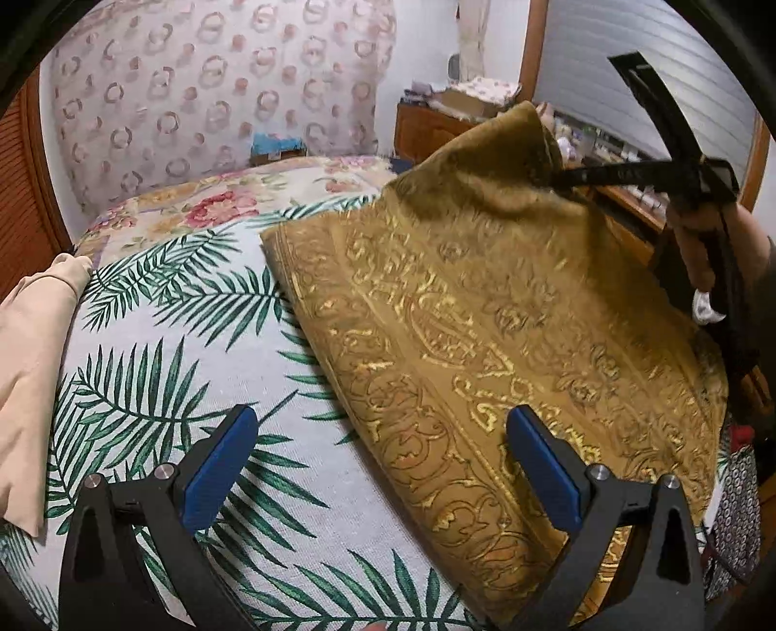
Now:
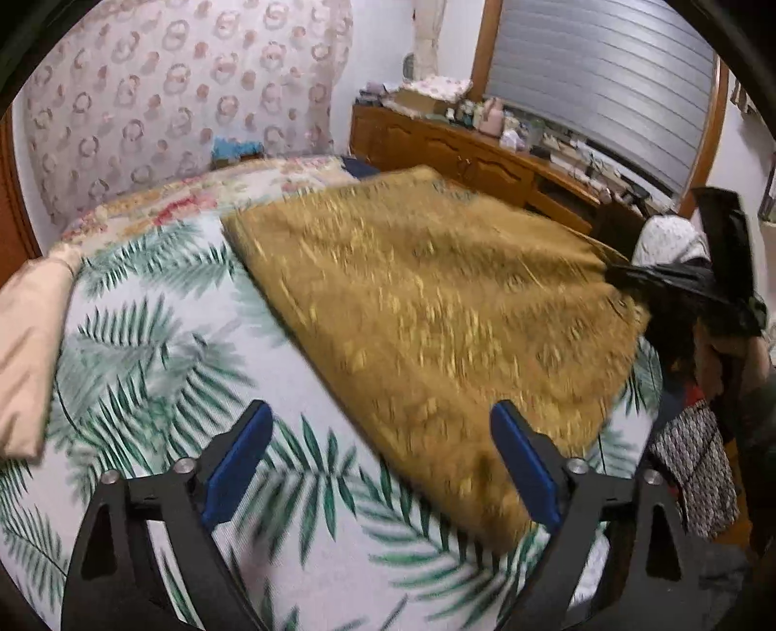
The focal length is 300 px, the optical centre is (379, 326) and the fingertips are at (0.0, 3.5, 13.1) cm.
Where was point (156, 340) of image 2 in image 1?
[172, 408]
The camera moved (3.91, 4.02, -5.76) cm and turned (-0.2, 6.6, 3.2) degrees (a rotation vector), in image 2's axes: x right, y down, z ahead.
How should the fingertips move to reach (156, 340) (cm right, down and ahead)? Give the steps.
Match in image 1: (172, 408)
Lens distortion: too large to triangulate
Estimated depth ≈ 17.3 cm
Right of the camera ≈ -16.2 cm
Down from the camera ≈ 1.1 cm
From the fingertips = (right, down, depth) − fingertips = (-16.2, 1.1, 17.3) − (0.0, 3.5, 13.1) = (-16.2, -2.4, 4.2) cm
Would closing now pinch that exact spot? no
